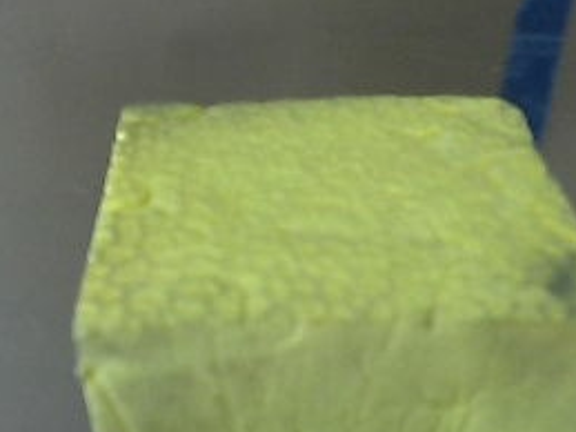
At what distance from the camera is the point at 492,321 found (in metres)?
0.115

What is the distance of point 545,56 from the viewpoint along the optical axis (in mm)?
192

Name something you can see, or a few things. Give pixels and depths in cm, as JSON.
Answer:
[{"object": "yellow block", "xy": [345, 344], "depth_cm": 11.6}]

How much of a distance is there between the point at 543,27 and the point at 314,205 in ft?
0.260

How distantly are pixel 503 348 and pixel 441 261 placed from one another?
0.48 inches

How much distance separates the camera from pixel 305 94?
189mm

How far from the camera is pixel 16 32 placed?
0.176 metres

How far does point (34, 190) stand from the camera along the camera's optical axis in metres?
0.192

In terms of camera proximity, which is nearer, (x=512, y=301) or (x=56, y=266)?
(x=512, y=301)

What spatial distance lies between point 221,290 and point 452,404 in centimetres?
2.9

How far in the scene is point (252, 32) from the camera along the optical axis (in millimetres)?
182

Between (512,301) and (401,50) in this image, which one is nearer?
(512,301)

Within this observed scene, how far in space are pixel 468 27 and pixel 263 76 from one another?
0.126ft

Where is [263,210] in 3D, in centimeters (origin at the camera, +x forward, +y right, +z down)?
(13.1, -0.3, -0.1)

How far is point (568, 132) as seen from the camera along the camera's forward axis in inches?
7.88

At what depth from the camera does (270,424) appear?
0.121m

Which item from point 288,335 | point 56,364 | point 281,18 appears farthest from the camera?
point 56,364

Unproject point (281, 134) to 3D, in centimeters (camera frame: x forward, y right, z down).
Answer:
(14.8, -0.1, -1.2)
